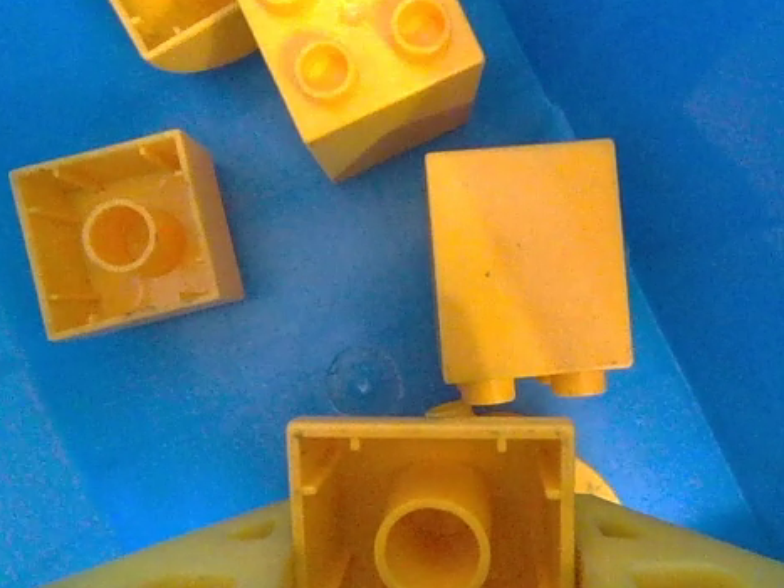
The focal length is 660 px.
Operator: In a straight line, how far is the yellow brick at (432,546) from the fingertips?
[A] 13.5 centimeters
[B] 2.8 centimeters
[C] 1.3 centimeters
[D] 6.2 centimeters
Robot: C
